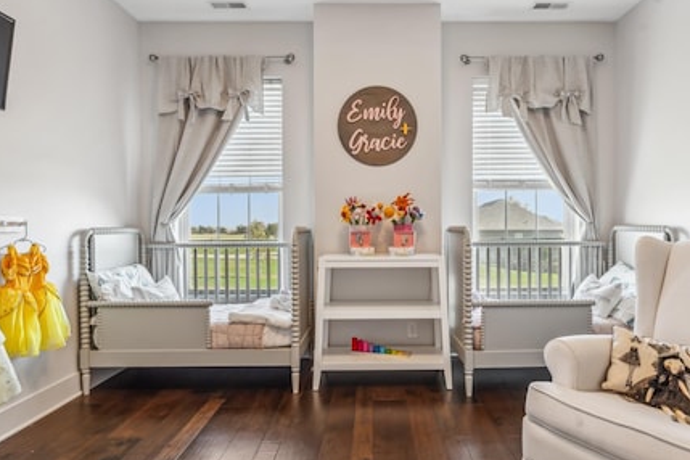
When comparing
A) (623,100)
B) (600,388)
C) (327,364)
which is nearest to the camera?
(600,388)

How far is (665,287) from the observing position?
213cm

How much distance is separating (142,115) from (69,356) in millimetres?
1883

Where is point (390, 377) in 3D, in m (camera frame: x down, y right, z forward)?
(0.98, 0.30, 3.72)

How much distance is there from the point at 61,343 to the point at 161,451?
0.79 metres

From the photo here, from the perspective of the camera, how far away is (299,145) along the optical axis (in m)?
4.31

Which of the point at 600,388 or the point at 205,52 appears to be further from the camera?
the point at 205,52

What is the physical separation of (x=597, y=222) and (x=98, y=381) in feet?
12.1

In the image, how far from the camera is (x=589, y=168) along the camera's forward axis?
4160 millimetres

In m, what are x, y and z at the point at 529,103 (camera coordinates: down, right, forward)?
(-0.95, 1.39, 4.13)

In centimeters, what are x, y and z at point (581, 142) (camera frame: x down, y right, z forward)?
(-67, 180, 415)

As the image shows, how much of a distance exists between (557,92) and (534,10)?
62 centimetres

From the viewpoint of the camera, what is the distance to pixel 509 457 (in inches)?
93.7

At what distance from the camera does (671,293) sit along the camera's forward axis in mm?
2087

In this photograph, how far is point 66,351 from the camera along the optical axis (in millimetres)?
3364

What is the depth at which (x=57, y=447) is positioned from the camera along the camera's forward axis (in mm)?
2633

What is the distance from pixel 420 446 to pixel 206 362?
4.86 ft

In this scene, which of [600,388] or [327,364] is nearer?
[600,388]

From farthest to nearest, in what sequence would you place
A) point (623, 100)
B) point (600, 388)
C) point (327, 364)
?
point (623, 100)
point (327, 364)
point (600, 388)

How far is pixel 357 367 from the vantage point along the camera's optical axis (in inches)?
133

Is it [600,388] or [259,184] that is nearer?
[600,388]

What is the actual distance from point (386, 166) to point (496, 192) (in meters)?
0.99

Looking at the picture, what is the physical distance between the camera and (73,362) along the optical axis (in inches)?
135
